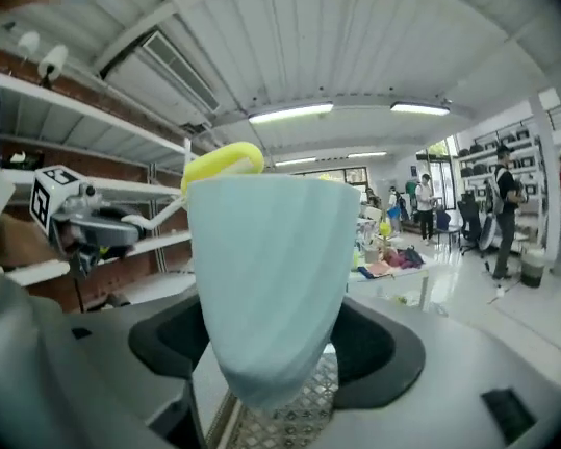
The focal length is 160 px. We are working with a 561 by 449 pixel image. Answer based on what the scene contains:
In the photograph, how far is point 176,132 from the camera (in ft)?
5.81

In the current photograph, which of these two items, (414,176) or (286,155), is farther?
(414,176)

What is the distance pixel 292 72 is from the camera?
4.679 feet

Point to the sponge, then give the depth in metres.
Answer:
[219,163], 0.125 metres

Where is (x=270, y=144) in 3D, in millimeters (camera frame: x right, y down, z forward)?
(-249, -2007, 3636)

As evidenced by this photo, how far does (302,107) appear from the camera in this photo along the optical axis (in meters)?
1.75

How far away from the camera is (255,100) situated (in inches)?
74.96

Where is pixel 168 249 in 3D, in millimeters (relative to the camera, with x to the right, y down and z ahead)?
(-1358, 325, 1654)

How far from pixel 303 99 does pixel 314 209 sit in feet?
8.95

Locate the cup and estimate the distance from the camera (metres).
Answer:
[269, 280], 0.061 metres

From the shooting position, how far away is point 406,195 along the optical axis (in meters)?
4.56

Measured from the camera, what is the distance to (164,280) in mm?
1248

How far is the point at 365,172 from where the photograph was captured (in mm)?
4995

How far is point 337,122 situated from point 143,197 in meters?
3.45

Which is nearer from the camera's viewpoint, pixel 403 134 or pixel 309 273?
pixel 309 273

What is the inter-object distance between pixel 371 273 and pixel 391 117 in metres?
3.43

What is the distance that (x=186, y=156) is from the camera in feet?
4.29

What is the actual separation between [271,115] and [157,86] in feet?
4.60

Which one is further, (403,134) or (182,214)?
(403,134)
